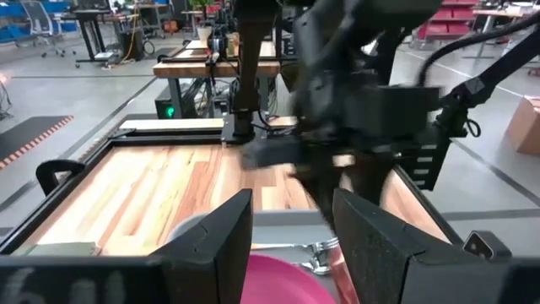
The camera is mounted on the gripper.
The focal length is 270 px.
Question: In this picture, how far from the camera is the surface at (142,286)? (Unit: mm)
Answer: About 35 mm.

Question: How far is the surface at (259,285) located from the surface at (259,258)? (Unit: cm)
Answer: About 3.5 cm.

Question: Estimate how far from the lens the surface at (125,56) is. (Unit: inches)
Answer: About 201.2 in.

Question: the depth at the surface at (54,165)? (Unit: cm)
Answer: About 59.3 cm.

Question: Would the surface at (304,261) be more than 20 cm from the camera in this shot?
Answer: Yep.

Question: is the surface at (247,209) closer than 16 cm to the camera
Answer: Yep.

